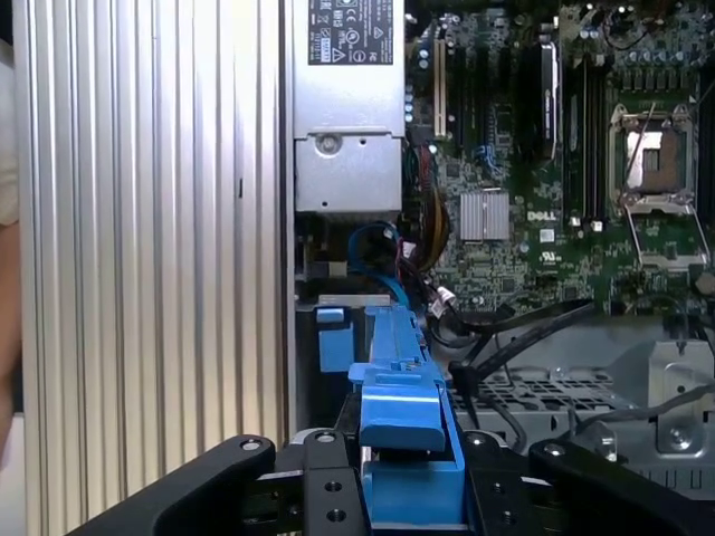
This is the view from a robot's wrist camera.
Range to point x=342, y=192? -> About 260 millimetres from the camera.
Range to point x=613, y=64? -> About 391 millimetres from the camera.
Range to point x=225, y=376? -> About 431 millimetres from the camera.
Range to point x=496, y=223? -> About 397 millimetres from the camera.
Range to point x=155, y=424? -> About 429 millimetres from the camera.
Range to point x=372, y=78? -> About 257 millimetres from the camera.
